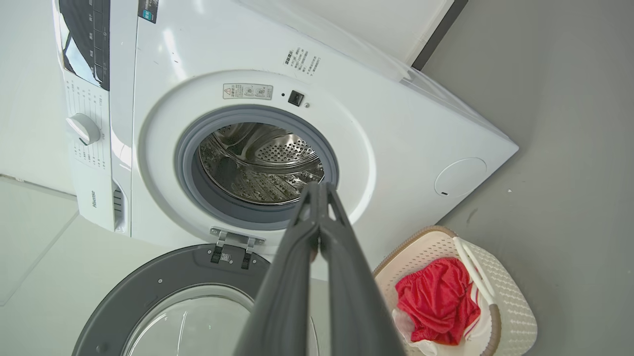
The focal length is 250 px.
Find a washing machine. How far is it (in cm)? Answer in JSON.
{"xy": [236, 104], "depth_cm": 42.8}
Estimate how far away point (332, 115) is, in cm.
44.7
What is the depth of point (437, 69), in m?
0.883
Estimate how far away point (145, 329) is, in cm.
49.3
